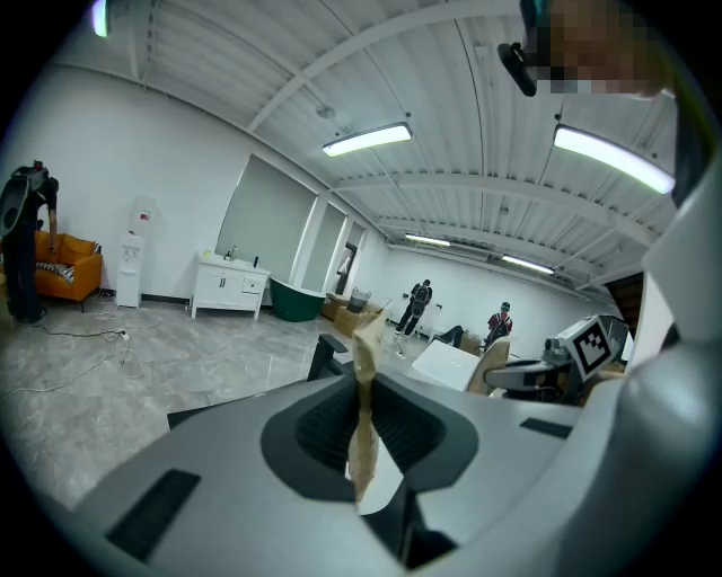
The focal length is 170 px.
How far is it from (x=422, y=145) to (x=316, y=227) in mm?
2425

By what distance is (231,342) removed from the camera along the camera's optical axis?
1.599 meters

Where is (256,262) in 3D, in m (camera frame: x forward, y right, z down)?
(2.510, -1.705, -0.452)

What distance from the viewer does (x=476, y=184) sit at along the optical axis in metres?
1.720

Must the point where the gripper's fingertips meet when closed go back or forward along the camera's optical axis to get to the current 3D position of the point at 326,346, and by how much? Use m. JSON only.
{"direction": "forward", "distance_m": 0.350}

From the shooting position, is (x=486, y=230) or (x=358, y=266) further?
(x=358, y=266)

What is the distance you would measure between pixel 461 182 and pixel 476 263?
8.992 feet

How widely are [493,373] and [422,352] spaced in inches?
146.99

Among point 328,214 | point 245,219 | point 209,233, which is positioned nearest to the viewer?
point 209,233

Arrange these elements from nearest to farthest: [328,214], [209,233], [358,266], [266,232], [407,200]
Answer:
[209,233]
[266,232]
[407,200]
[328,214]
[358,266]

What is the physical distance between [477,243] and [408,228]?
1773mm

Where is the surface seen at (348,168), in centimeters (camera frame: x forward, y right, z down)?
(259.8, -22.7, -212.3)

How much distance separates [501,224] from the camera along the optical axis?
2493 mm

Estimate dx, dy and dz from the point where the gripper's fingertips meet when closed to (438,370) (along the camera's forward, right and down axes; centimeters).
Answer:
(127.1, 69.2, 68.0)

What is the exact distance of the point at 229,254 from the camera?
2.148m

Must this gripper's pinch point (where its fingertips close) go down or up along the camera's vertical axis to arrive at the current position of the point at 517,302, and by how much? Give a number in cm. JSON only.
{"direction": "down", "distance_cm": 28.3}

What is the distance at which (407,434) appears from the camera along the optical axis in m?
0.075

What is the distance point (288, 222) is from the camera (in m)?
2.901

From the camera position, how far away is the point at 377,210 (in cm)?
397.6

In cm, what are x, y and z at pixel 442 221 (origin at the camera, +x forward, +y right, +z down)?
(336.5, 178.7, -149.6)

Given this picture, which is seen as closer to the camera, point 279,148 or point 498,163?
point 498,163

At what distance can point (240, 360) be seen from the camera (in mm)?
1405

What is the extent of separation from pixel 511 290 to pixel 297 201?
17.801 ft

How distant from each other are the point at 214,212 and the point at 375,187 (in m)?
2.543

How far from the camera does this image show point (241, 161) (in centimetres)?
187.4

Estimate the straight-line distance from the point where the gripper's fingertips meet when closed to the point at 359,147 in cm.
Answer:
223.9

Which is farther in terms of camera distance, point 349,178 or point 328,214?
point 328,214
